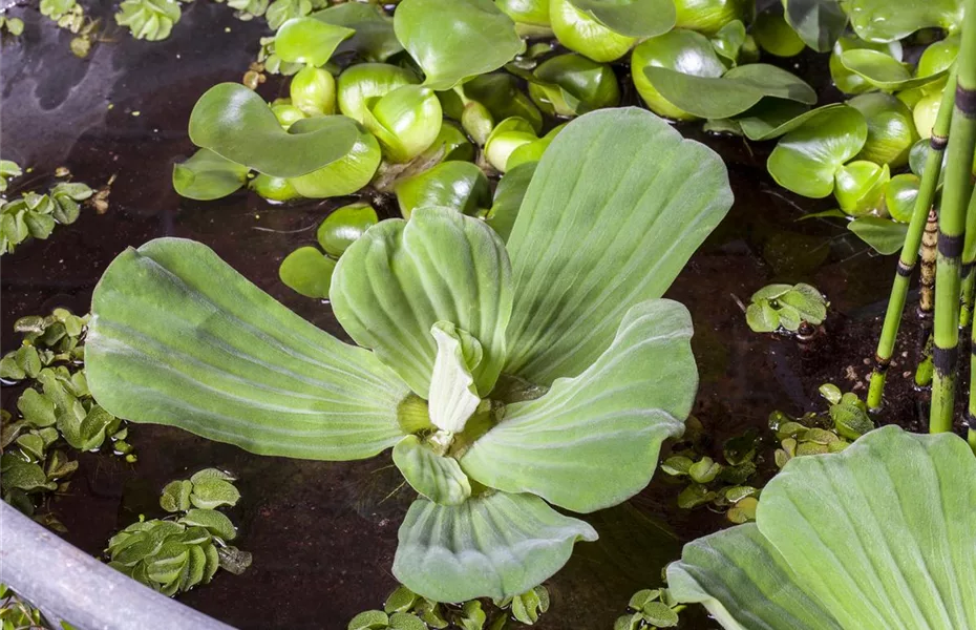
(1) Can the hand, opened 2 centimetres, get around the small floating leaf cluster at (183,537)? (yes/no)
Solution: No.
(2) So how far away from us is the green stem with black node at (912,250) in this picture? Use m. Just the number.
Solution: 0.509
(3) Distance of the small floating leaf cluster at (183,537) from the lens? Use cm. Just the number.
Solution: 53.9
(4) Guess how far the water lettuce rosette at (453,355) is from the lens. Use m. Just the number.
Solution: 0.507
